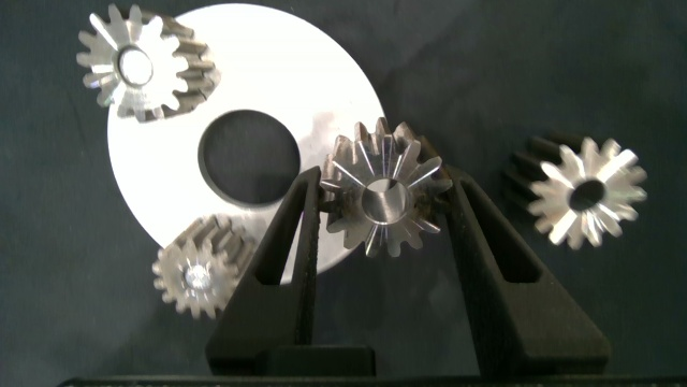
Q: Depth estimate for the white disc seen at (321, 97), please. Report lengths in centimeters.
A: 15.9 centimeters
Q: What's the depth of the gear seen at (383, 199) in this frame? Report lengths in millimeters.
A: 108 millimeters
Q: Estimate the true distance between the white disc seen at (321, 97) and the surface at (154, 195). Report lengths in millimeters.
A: 100 millimeters
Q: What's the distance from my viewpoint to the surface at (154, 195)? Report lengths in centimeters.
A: 17.8 centimeters
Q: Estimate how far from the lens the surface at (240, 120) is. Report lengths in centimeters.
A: 16.8 centimeters
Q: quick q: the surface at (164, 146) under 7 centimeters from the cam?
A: No
